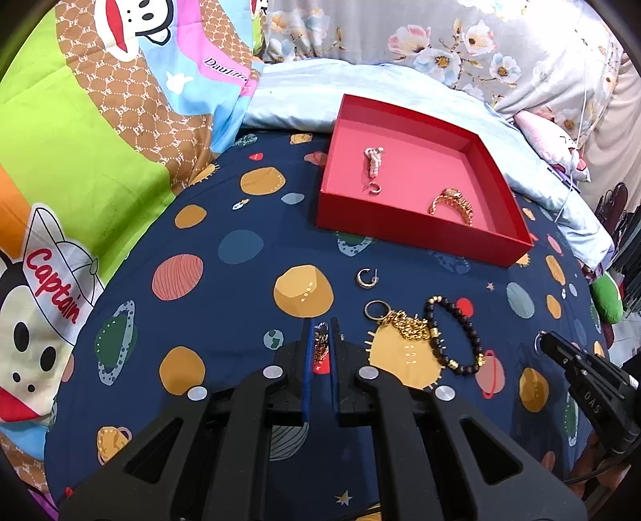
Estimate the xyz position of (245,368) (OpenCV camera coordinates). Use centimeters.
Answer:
(-5.0, 7.1, 14.6)

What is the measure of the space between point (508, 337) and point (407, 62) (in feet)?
3.84

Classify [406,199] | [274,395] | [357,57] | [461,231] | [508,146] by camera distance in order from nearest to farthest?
1. [274,395]
2. [461,231]
3. [406,199]
4. [508,146]
5. [357,57]

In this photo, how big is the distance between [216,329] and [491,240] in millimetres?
258

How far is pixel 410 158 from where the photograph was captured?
321 millimetres

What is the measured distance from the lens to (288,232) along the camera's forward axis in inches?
9.00

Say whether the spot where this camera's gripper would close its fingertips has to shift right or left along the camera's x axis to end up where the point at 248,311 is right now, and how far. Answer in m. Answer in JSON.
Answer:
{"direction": "left", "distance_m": 0.053}

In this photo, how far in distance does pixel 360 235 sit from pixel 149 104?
33.0cm

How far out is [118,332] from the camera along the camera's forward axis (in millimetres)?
141

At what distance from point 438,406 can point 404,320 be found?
13.4 centimetres

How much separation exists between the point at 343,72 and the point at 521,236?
0.85m

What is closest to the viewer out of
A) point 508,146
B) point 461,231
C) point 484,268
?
point 461,231

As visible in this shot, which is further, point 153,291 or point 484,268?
point 484,268

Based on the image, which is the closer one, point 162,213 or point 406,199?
point 162,213

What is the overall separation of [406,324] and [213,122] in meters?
0.36

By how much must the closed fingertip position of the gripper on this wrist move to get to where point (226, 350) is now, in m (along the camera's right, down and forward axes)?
(-0.064, 0.027, 0.021)

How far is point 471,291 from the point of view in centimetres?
20.6

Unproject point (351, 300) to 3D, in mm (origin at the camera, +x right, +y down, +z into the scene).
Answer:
(24, 32, 190)

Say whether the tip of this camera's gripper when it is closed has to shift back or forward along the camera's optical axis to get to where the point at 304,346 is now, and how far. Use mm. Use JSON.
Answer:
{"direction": "back", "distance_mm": 41}

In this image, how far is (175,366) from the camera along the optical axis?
0.14 metres

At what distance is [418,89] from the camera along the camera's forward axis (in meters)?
0.74

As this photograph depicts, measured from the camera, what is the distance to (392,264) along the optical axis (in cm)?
21.7

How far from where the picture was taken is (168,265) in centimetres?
18.8

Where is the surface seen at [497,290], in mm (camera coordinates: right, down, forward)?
(187, 32, 210)

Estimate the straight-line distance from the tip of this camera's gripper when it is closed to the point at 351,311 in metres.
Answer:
0.06

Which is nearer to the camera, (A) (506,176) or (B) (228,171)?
(B) (228,171)

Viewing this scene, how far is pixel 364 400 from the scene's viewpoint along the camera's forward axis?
0.211 feet
